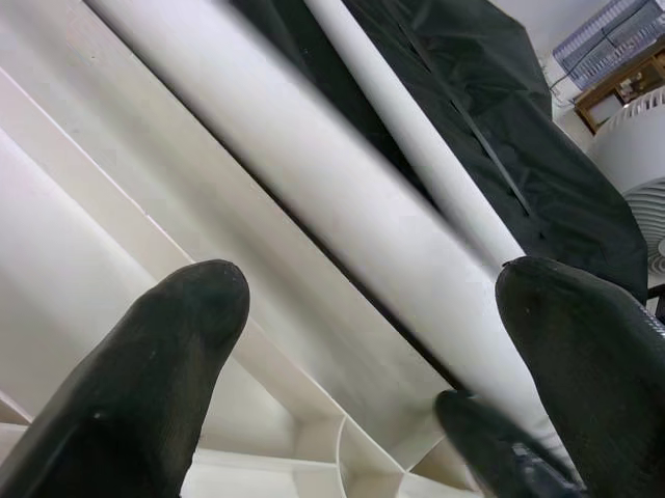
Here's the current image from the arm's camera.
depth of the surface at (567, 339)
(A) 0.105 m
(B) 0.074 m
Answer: B
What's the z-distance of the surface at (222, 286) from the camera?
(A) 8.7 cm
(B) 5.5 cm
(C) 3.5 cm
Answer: A
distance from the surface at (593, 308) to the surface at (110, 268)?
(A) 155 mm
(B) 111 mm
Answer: A
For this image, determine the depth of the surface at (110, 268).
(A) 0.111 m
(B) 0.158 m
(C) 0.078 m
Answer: B
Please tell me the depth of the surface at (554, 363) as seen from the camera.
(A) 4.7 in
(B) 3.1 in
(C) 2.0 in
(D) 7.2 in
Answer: B
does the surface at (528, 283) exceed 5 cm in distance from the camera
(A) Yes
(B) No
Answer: A
